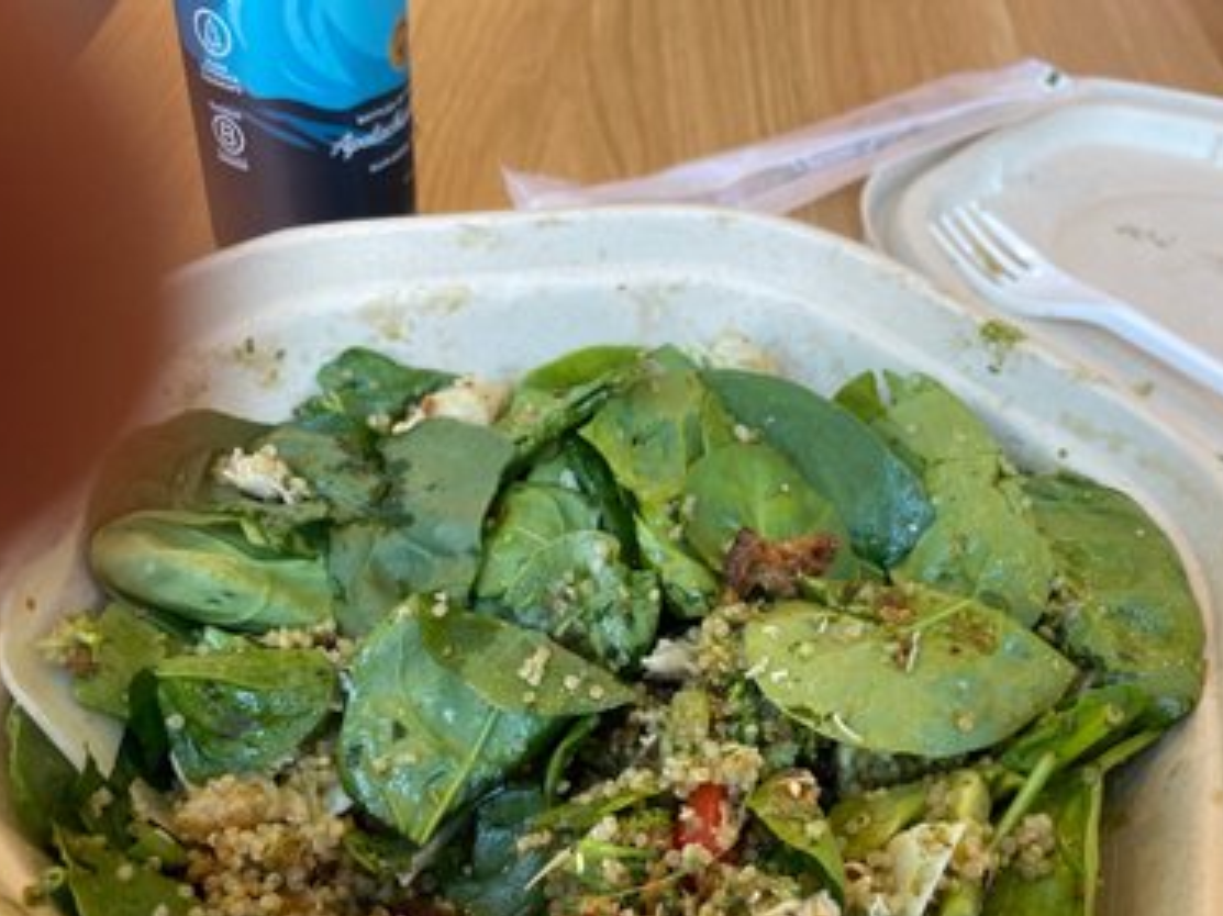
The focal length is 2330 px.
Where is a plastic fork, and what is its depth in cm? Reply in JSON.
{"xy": [1148, 334], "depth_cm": 51.6}
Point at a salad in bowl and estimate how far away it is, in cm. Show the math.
Position in the image: (601, 766)
Endpoints: (8, 766), (1194, 696)
Span in the image = sqrt((1194 - 8)^2 + (766 - 696)^2) = 1188 px
Actual span: about 19.6 cm
Depth = focal length * actual span / span in the image = 2330 * 19.6 / 1188 = 38.4 cm
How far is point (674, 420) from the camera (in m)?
0.420
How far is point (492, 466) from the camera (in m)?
0.421
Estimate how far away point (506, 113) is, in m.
0.597
